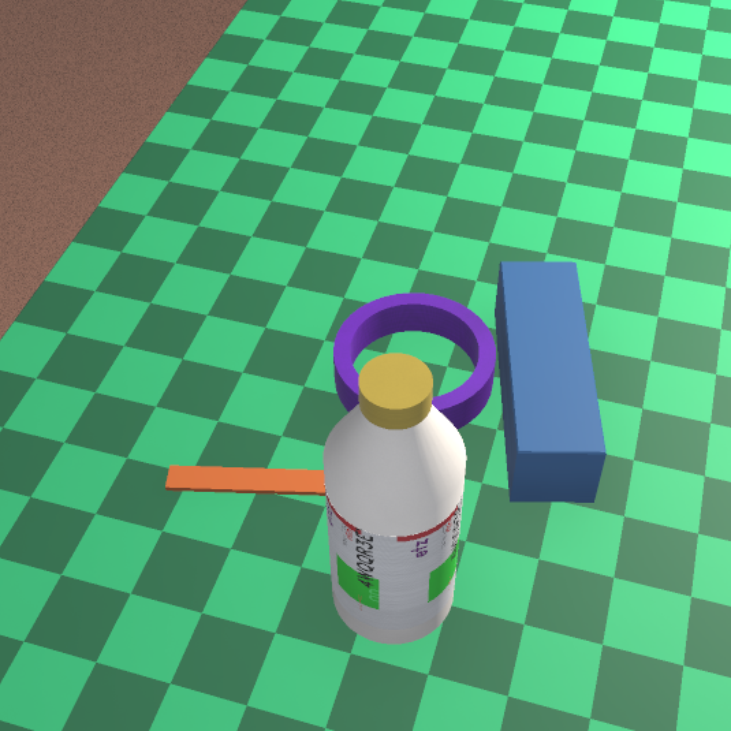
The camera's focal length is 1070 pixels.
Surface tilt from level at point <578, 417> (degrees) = 0
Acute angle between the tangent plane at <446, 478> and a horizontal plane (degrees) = 61
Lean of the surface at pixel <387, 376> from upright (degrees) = 90
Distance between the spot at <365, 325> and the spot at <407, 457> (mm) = 221
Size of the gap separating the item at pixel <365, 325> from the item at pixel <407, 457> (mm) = 67
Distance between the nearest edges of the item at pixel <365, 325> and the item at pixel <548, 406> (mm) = 4
